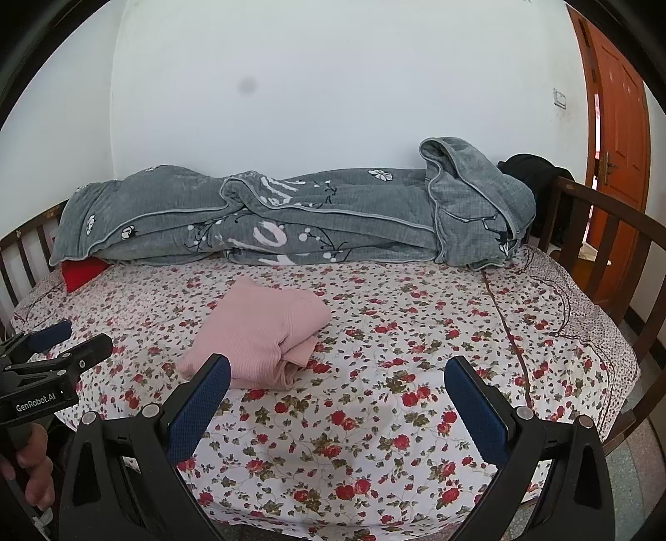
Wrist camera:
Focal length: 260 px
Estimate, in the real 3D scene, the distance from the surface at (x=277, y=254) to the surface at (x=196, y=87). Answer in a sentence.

The direct distance between the surface at (x=277, y=254) and the surface at (x=196, y=87) works out to 86.8 centimetres.

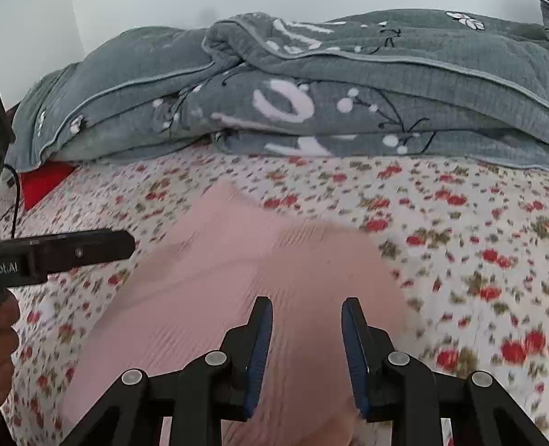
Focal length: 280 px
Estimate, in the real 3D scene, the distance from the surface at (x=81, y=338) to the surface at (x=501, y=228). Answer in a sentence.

The direct distance between the surface at (x=81, y=338) and the surface at (x=501, y=228) works out to 46.6 centimetres.

